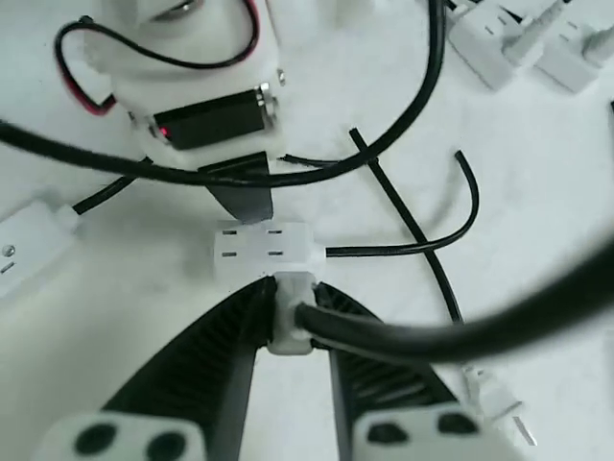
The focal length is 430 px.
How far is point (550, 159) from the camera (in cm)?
25.7
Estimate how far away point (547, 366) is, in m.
0.227
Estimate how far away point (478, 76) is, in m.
0.266
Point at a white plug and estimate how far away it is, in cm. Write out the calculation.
Pixel: (259, 250)
Opposite edges: (214, 256), (319, 245)
Span in the image = √((319 - 214)² + (256 - 245)²) = 106 px
Actual span ≈ 5.3 cm
Depth = focal length · actual span / span in the image = 430 · 5.3 / 106 = 21.5 cm
